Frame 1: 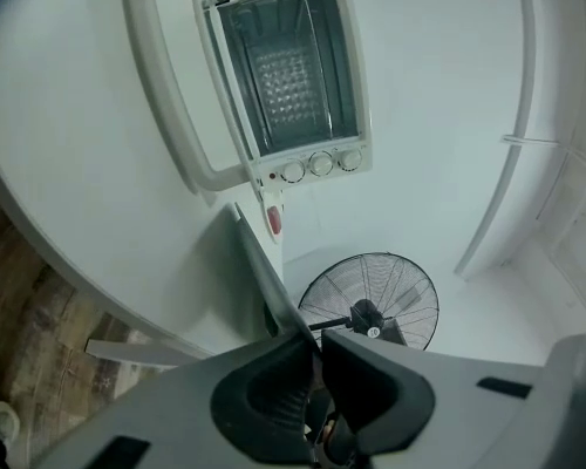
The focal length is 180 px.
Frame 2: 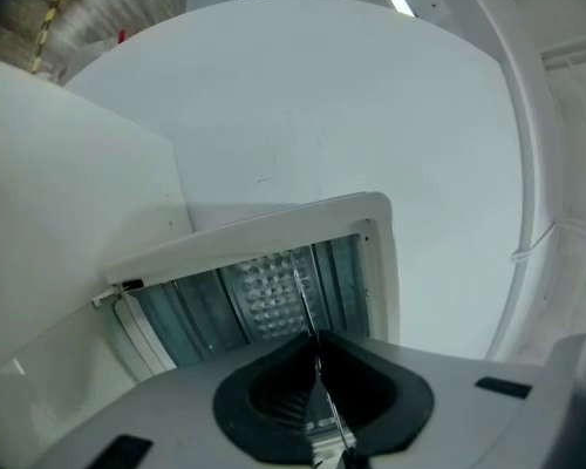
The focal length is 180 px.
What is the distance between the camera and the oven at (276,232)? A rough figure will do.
12cm.
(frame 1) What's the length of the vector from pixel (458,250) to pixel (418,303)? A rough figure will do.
75cm.
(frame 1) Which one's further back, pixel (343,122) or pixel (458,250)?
Pixel (458,250).
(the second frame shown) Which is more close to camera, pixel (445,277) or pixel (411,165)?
Pixel (411,165).
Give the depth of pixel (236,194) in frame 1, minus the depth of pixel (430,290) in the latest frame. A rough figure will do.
-17cm.
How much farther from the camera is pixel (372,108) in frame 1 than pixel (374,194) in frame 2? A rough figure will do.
38cm.
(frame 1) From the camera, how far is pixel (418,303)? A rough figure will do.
75cm.
